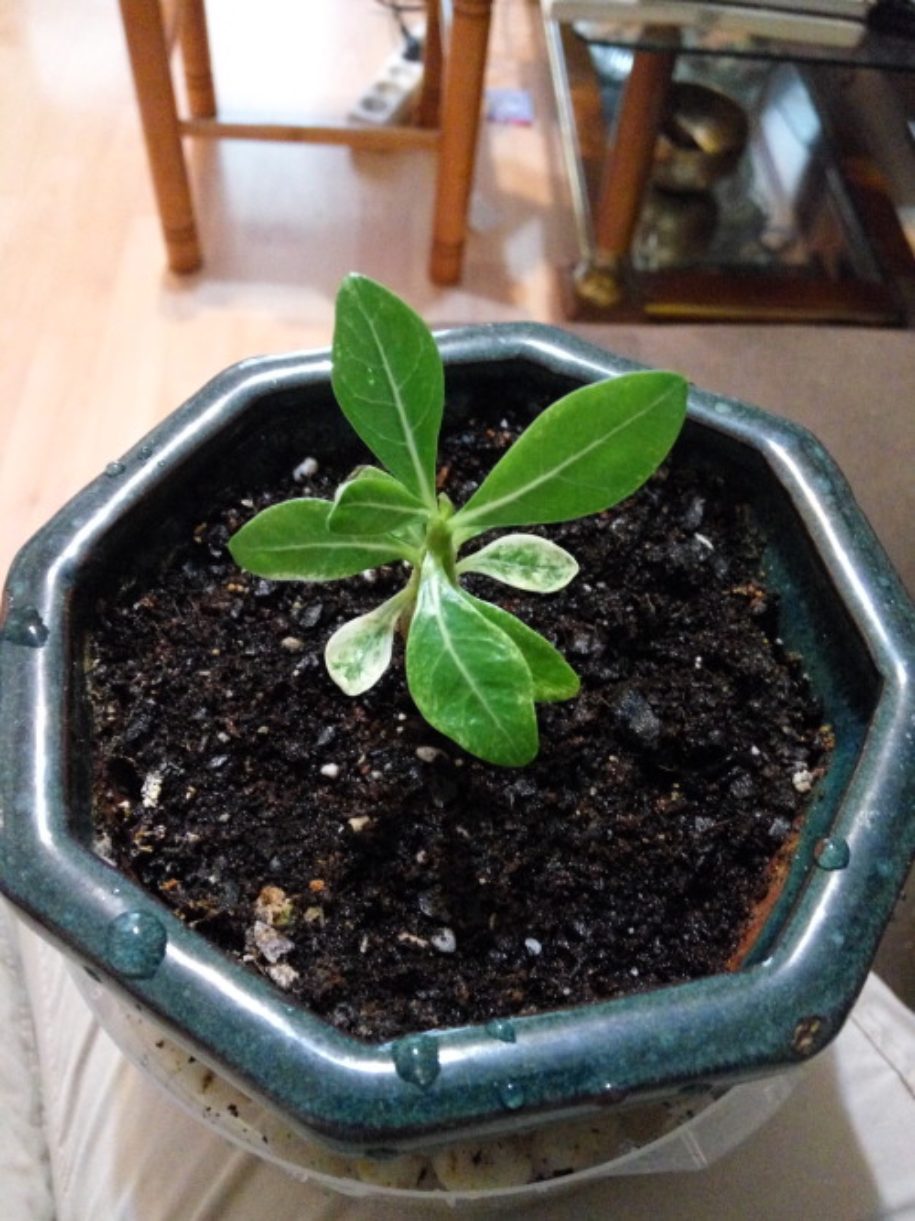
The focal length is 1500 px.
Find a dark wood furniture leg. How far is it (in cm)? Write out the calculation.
Pixel: (626, 176)
Edges: (597, 304), (656, 52)
Span in the image = sqrt((656 - 597)^2 + (304 - 52)^2) = 259 px
Real span: about 31.4 cm
Distance from the camera = focal length * real span / span in the image = 1500 * 31.4 / 259 = 181.9 cm
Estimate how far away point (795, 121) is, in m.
2.142
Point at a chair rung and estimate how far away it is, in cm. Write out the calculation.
Pixel: (315, 134)
Edges: (178, 125), (438, 140)
Span in the image = sqrt((438 - 178)^2 + (140 - 125)^2) = 260 px
Real span: about 32.6 cm
Distance from the camera = focal length * real span / span in the image = 1500 * 32.6 / 260 = 188.1 cm
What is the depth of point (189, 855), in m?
0.871
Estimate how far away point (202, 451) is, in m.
0.941
